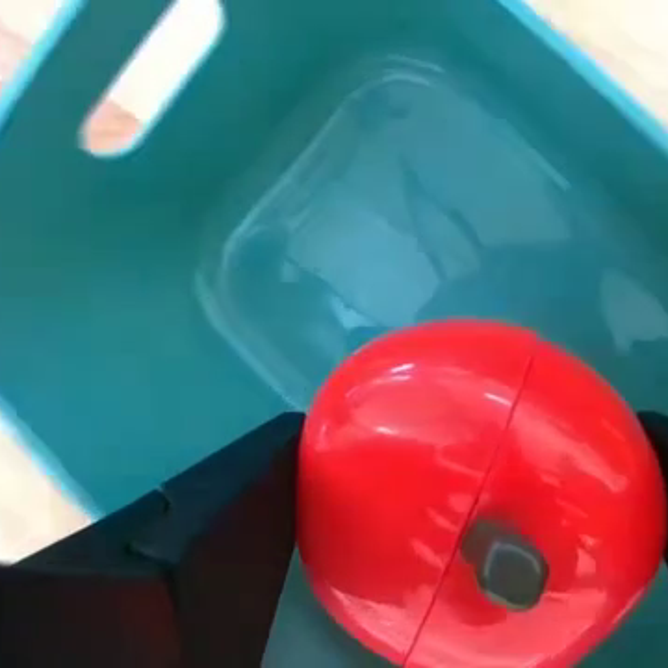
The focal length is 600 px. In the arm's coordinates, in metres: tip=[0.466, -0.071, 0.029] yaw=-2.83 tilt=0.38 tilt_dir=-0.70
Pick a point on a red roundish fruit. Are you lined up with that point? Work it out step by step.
Red roundish fruit: at (472, 492)
Spot straight below the gripper: (478, 445)
Error right in the picture ≈ 0.003 m
Error up in the picture ≈ 0.000 m
Picture right, in the arm's axes = (cos(yaw), sin(yaw)) = (cos(-2.83), sin(-2.83)) = (-0.952, -0.307)
Picture up, in the arm's axes = (-sin(yaw), cos(yaw)) = (0.307, -0.952)
Move = error right × picture right + error up × picture up = 0.003 × (-0.952, -0.307) + 0.000 × (0.307, -0.952) = (-0.003, -0.001) m
Target = tip + move = (0.466, -0.071) + (-0.003, -0.001) = (0.463, -0.072) m
Length of the move = √((-0.003)² + (-0.001)²) = 0.003 m
Lined up (within 0.02 m)? 0.003 < 0.02, so yes
